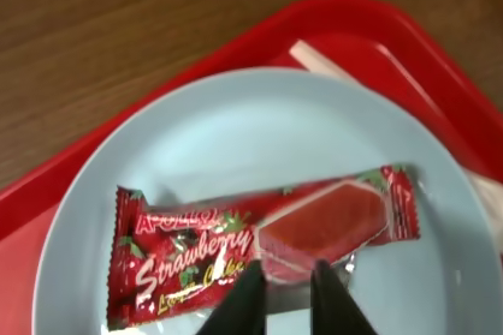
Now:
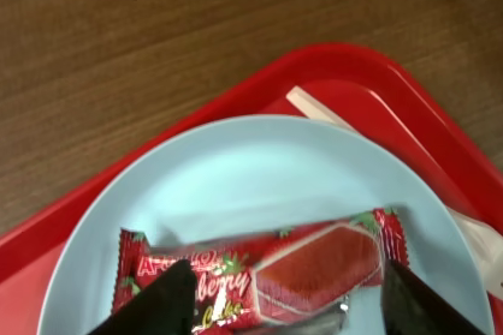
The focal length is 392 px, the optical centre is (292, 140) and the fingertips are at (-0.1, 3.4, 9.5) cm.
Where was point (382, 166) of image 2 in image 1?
[390, 123]
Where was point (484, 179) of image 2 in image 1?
[499, 137]
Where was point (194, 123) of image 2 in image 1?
[192, 77]
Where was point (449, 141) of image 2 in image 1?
[462, 96]
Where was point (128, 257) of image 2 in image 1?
[125, 215]
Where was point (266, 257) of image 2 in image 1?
[269, 215]
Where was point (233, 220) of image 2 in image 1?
[234, 178]
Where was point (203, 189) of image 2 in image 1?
[203, 147]
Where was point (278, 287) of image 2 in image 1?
[282, 245]
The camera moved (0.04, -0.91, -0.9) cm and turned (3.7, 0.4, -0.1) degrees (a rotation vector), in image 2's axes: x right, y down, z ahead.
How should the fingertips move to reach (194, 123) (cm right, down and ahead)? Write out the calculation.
In image 1: (192, 77)
Lens distortion: small
Without the rotation = (192, 77) rotated by (-3.7, -0.4, 0.1) degrees = (190, 102)
Parallax in y = 102 - 123 = -21 px
Pixels from centre = 102 - 140 = -38 px
Depth = (focal length * move down - pixels from centre * move ahead) / parallax = (392 * (-0.91) - (-38) * (-0.9)) / (-21) = (-356.72 - 34.2) / (-21) = -390.92 / (-21) = 18.6 cm
Right of the camera = (x - centre x) * depth / focal length = (194 - 292) * 18.6 / 392 = -4.7 cm
Down from the camera = (y - centre y) * depth / focal length = (123 - 140) * 18.6 / 392 = -0.8 cm
From the fingertips = (right, down, depth) - fingertips = (-4.7, -0.8, 18.6) - (-0.1, 3.4, 9.5) = (-4.6, -4.2, 9.1) cm
Between the fingers? no
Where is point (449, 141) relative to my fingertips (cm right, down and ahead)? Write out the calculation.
In image 1: (462, 96)
Lens distortion: small
Without the rotation = (462, 96) rotated by (-3.7, -0.4, 0.1) degrees = (458, 122)
Parallax in y = 122 - 141 = -19 px
Pixels from centre = 122 - 140 = -18 px
Depth = (focal length * move down - pixels from centre * move ahead) / parallax = (392 * (-0.91) - (-18) * (-0.9)) / (-19) = (-356.72 - 16.2) / (-19) = -372.92 / (-19) = 19.6 cm
Right of the camera = (x - centre x) * depth / focal length = (449 - 292) * 19.6 / 392 = 7.9 cm
Down from the camera = (y - centre y) * depth / focal length = (141 - 140) * 19.6 / 392 = 0.1 cm
From the fingertips = (right, down, depth) - fingertips = (7.9, 0.1, 19.6) - (-0.1, 3.4, 9.5) = (8.0, -3.3, 10.1) cm
Between the fingers? no
